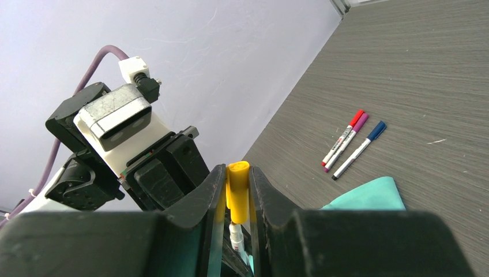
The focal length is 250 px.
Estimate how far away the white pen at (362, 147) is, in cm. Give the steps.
True size ≈ 13.8 cm
Opposite edges: (334, 179), (384, 123)
Size in pixels = √((384 − 334)² + (179 − 123)²) = 75 px
Distance from the camera = focal length × true size / size in pixels = 250 × 13.8 / 75 = 46.0 cm
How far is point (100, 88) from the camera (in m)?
0.238
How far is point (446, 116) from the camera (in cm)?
39.0
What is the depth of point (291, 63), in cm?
78.3
